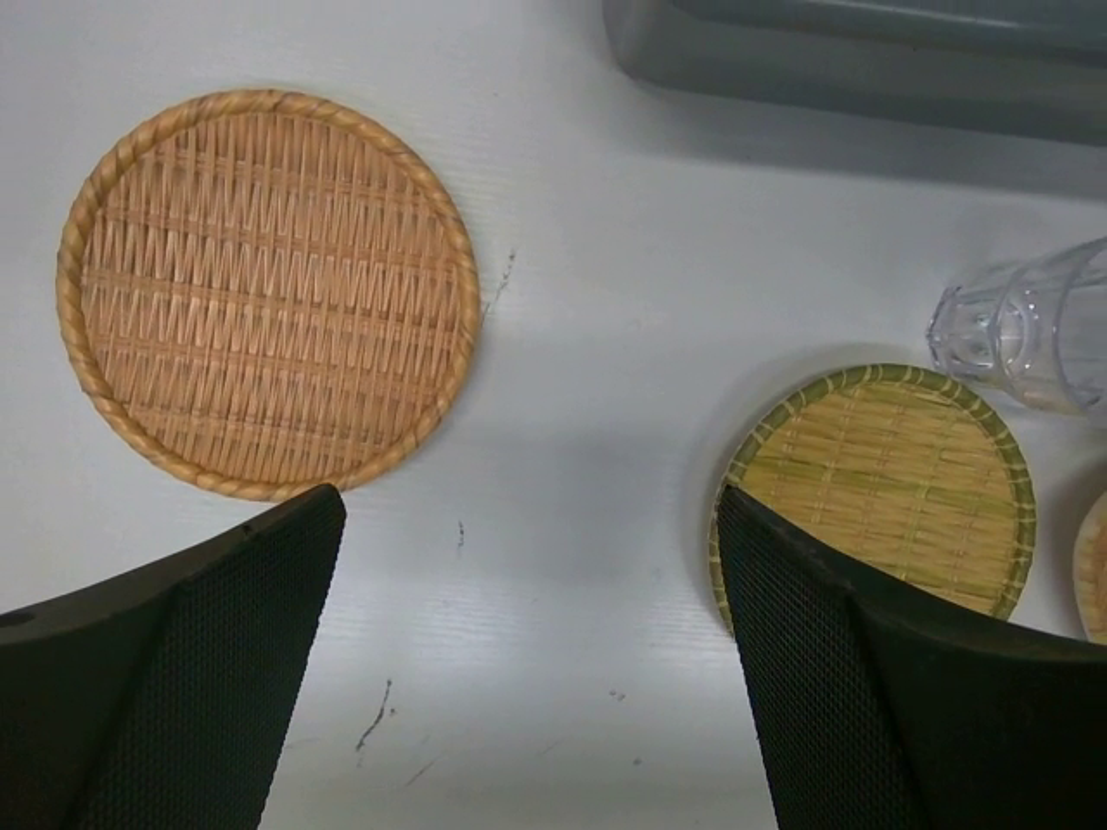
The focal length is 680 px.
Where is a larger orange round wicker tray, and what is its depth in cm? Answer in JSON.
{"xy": [270, 293], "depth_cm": 30.4}
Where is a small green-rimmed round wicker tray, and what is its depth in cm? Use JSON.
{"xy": [886, 459], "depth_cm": 34.7}
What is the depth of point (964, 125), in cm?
33.9
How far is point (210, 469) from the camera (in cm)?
30.4
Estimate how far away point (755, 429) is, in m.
0.333
